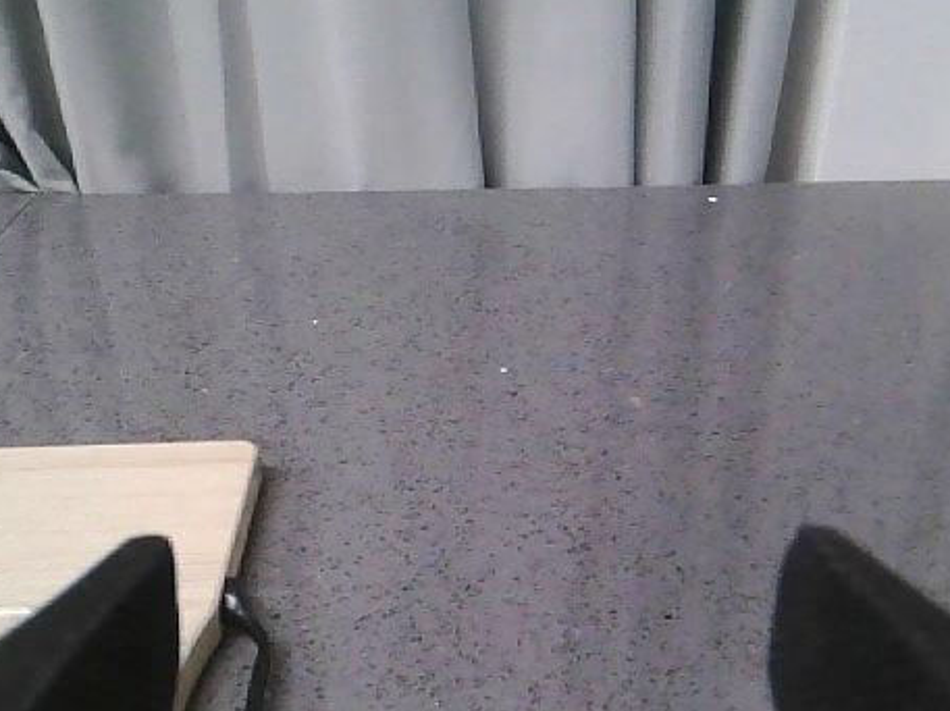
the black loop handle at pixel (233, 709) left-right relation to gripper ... Left.
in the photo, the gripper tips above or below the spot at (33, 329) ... Below.
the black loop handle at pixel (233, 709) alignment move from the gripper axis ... 8.6 centimeters to the left, 17.3 centimeters down.
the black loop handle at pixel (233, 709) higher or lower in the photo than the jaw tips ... Lower.
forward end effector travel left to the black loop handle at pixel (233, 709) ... 18.1 centimeters.
